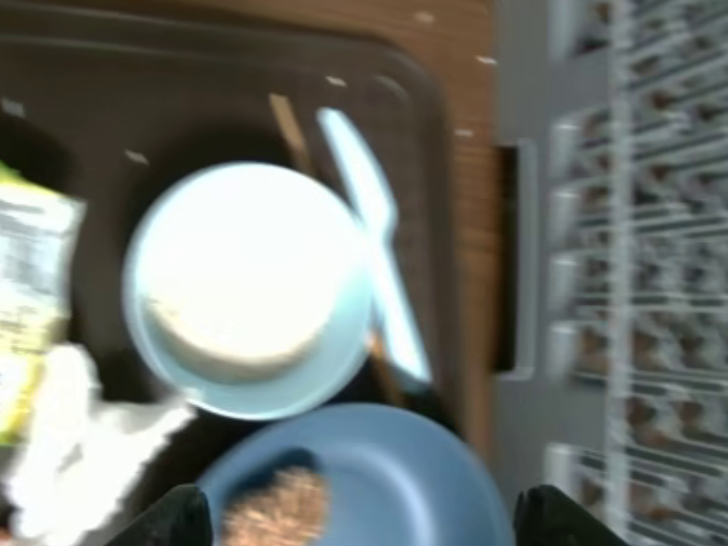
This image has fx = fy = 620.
[request] So how far away from us is the spot at (480, 188) in this picture? Roughly is fine.
[reply] 0.41 m.
[request] So how far away from us is the spot at (337, 73) in this picture? Roughly is fine.
[reply] 0.37 m.
[request] So how far away from us is the spot at (171, 302) in this picture? Roughly is fine.
[reply] 0.31 m.
[request] So how far away from us is the spot at (715, 331) in this picture? Roughly is fine.
[reply] 0.49 m.
[request] So how far away from us is the spot at (558, 237) in this picture? Roughly is fine.
[reply] 0.36 m.
[request] So how far away from us is the spot at (534, 356) in this picture? Roughly is fine.
[reply] 0.37 m.
[request] Depth to the spot at (469, 60), please. Roughly is fine.
[reply] 0.41 m.
[request] Can you measure the spot at (480, 188) to the spot at (534, 356)? Roughly is fine.
[reply] 0.12 m.
